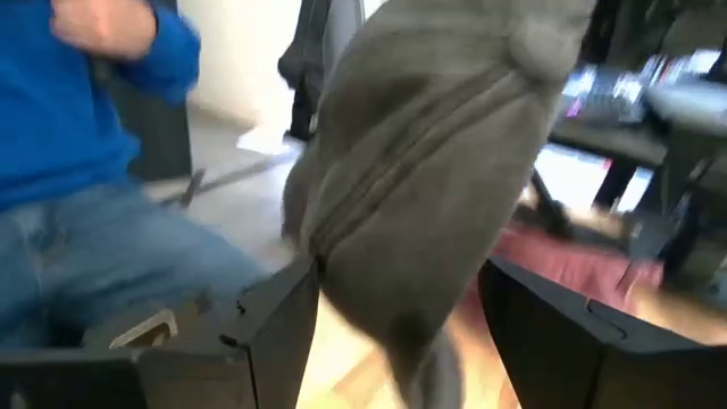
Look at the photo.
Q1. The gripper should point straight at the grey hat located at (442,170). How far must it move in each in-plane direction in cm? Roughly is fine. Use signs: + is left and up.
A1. [-1, +3]

